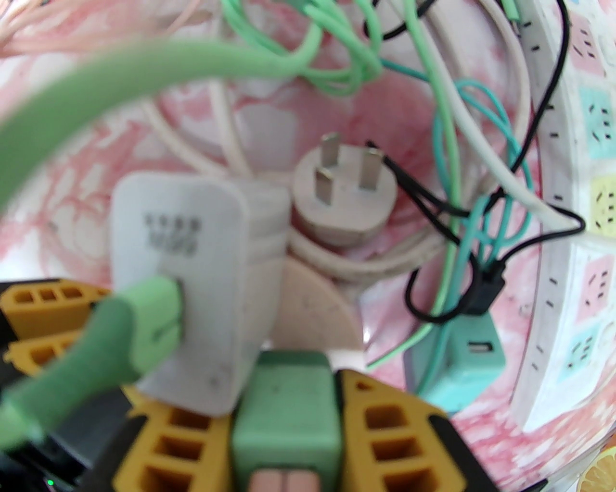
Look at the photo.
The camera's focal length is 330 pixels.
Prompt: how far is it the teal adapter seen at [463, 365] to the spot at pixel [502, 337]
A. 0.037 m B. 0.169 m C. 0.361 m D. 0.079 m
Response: D. 0.079 m

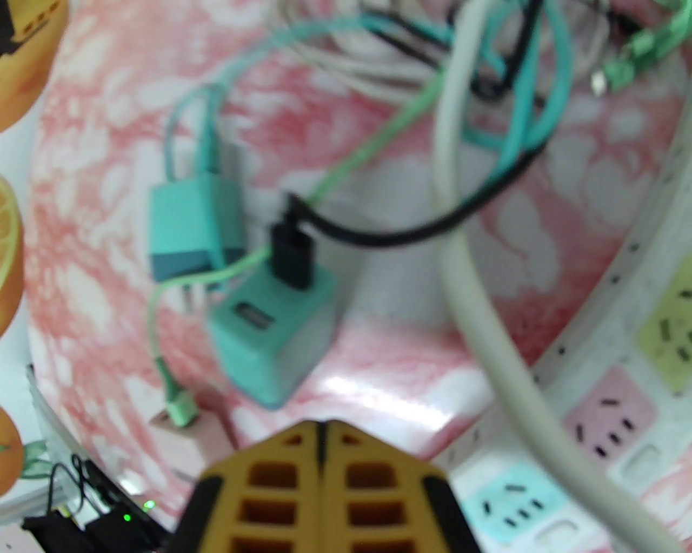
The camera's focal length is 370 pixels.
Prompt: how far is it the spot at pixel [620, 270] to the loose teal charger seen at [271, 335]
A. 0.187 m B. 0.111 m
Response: B. 0.111 m

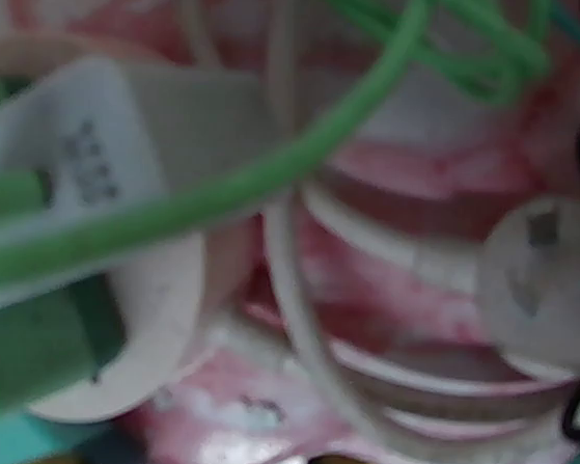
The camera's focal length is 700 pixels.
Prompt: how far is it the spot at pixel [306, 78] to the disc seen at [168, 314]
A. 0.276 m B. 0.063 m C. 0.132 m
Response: B. 0.063 m

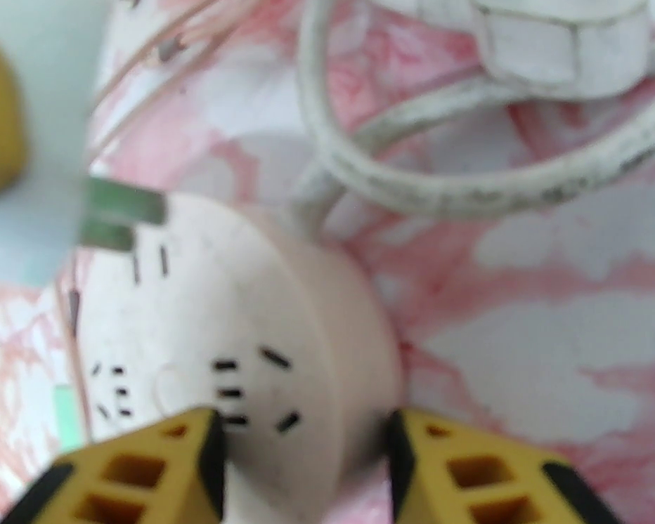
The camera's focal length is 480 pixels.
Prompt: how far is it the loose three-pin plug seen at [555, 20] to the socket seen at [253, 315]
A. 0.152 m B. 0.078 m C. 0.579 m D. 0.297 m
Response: B. 0.078 m

